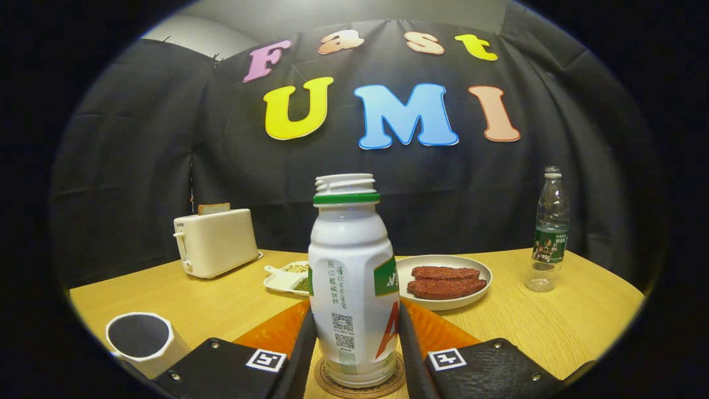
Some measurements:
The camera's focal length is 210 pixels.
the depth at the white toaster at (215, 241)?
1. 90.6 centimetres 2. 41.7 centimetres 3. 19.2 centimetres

2

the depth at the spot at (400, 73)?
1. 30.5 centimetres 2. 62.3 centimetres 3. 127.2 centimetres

2

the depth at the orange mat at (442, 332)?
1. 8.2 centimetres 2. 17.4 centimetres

1

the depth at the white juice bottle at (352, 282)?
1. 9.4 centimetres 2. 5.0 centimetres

1

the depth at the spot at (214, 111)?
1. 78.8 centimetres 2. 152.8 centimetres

1

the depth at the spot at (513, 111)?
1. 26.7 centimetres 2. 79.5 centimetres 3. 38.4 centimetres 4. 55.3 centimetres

4

